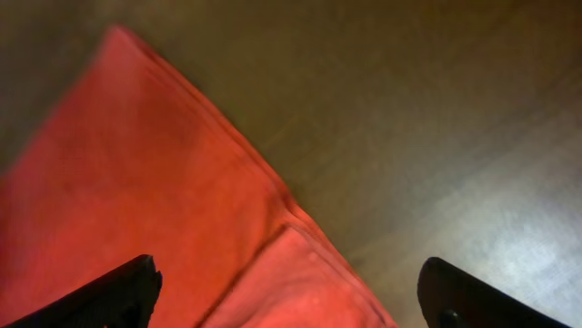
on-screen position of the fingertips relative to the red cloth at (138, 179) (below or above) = below
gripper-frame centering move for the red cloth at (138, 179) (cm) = 14.6 to the left, 6.1 down
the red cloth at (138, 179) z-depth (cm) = 28.5
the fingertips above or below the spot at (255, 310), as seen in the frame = above
